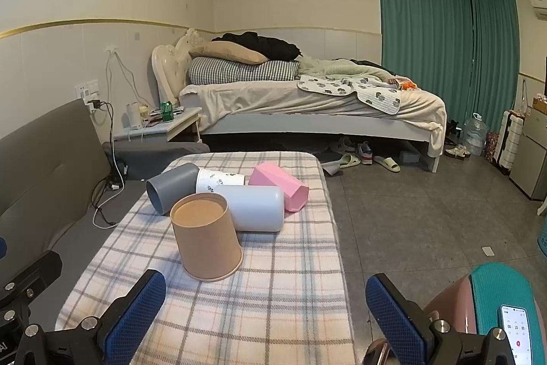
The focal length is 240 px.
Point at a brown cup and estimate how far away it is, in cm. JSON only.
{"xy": [211, 253], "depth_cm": 27.7}
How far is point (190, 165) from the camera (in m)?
0.444
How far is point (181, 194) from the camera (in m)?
0.418
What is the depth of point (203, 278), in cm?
29.5
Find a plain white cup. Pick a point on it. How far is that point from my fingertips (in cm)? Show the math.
Where the fingertips would meet: pixel (268, 269), depth: about 12.9 cm
Plain white cup: pixel (257, 207), depth: about 33.7 cm
Forward = object depth - fingertip depth = 33.7 - 12.9 = 20.8 cm
Right of the fingertips: about -1.4 cm
Down from the fingertips: about -3.0 cm
Total distance = sqrt(forward^2 + right^2 + down^2) = sqrt(20.8^2 + (-1.4)^2 + (-3.0)^2) = 21.1 cm
